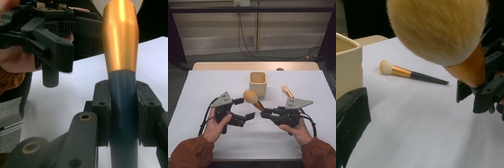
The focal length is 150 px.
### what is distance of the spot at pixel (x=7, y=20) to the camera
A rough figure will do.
About 14 centimetres.

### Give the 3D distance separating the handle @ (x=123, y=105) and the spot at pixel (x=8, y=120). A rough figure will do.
About 155 centimetres.

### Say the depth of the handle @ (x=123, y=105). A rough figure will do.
About 7 centimetres.

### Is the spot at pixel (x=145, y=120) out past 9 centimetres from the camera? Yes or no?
No.

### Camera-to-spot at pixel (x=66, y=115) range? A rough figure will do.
About 29 centimetres.

